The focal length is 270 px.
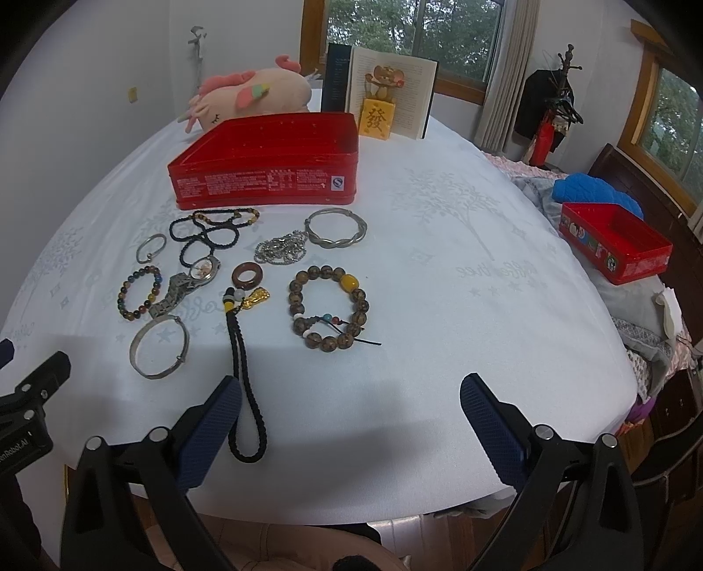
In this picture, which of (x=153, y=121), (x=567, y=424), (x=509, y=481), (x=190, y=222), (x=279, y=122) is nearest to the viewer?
(x=509, y=481)

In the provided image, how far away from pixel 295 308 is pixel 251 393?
7.6cm

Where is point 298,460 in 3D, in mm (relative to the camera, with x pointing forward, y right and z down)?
(144, -32, 100)

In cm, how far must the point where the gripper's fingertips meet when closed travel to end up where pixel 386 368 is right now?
6.6

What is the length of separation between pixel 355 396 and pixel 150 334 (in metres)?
0.184

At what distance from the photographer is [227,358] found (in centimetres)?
18.5

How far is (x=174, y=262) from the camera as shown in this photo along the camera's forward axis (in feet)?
0.800

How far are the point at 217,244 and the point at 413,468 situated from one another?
26.9 cm

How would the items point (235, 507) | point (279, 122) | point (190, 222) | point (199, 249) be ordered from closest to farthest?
1. point (235, 507)
2. point (199, 249)
3. point (190, 222)
4. point (279, 122)

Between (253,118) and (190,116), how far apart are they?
0.199 metres

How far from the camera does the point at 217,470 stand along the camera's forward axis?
13.2cm

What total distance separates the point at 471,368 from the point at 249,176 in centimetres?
30.5

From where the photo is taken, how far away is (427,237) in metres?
0.289

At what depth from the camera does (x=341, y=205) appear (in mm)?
319

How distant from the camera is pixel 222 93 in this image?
41.0 cm

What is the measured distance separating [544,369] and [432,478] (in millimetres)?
143

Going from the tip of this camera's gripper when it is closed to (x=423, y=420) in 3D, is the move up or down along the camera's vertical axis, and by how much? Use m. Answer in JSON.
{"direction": "down", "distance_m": 0.045}

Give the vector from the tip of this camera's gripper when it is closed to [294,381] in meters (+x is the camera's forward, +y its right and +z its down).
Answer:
(0.049, -0.040, 0.020)

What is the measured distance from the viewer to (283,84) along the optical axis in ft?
1.483

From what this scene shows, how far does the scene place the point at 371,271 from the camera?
249 millimetres

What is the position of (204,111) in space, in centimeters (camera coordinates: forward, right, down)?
(40.9, -31.3, -40.2)

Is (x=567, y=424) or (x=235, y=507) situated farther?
(x=567, y=424)

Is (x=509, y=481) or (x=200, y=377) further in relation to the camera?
(x=200, y=377)

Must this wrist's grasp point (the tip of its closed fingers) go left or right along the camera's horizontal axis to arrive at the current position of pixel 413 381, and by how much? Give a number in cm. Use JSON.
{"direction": "right", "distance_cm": 4.4}

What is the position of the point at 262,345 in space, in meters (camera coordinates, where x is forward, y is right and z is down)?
(0.195, -0.067, 0.035)

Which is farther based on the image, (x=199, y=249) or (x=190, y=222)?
(x=190, y=222)

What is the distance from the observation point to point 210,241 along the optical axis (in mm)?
259
